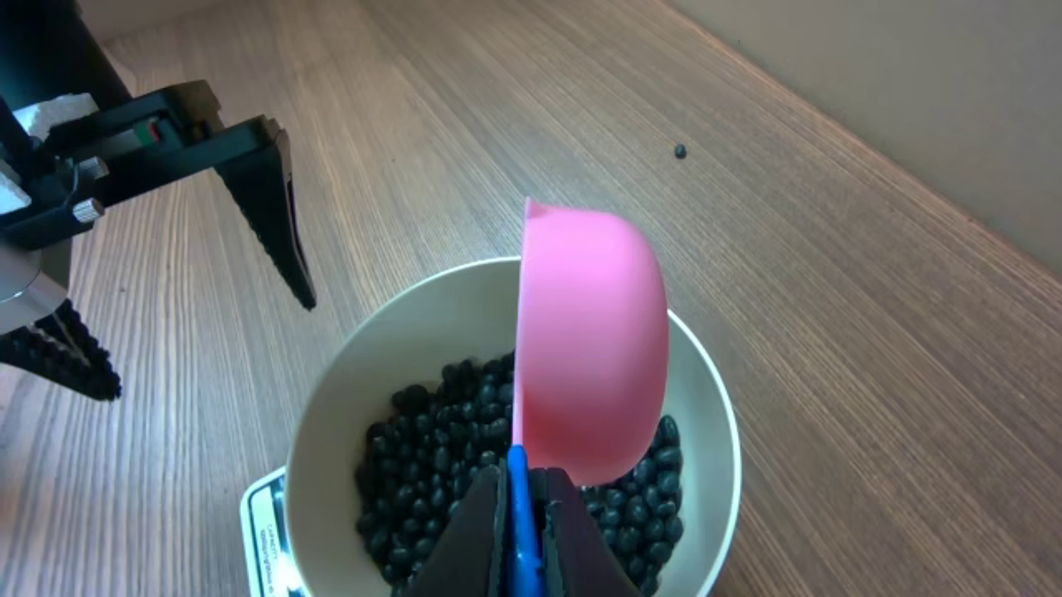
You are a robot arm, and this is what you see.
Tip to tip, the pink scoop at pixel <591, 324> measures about 0.067 metres.
